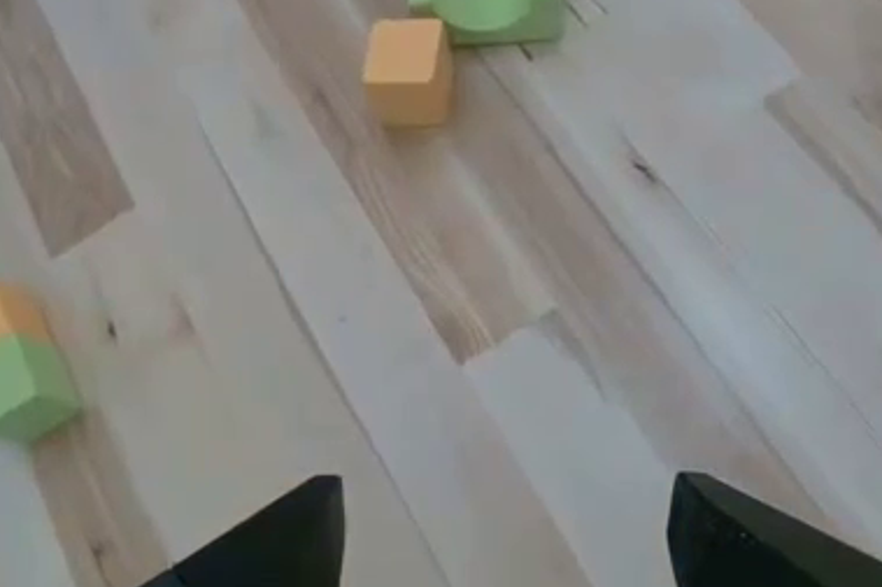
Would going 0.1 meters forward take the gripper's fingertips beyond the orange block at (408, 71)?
No.
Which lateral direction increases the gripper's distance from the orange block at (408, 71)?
Right.
